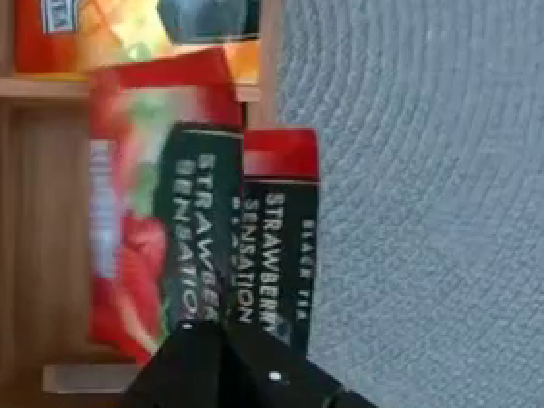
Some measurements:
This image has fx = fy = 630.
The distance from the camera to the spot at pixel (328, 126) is 9 in.
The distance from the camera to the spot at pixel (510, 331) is 10 in.
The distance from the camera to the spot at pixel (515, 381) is 10 in.
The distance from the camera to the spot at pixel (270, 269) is 6 in.
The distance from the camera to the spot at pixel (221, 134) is 5 in.
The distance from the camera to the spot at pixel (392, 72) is 9 in.
